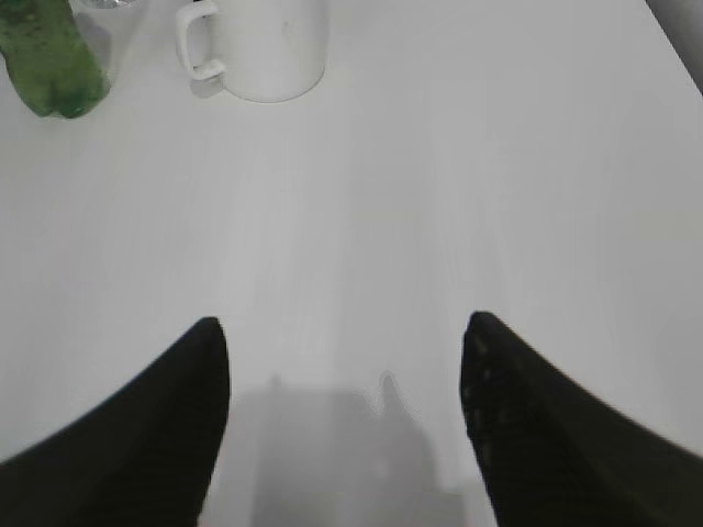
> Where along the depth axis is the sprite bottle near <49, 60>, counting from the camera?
Roughly 37 cm.
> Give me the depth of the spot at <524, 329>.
Roughly 30 cm.
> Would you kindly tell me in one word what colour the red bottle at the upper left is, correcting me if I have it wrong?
Green
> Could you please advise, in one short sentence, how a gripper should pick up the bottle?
Close the fingers gently around its sides and keep it upright while lifting.
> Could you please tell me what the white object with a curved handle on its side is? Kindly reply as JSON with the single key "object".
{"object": "mug"}
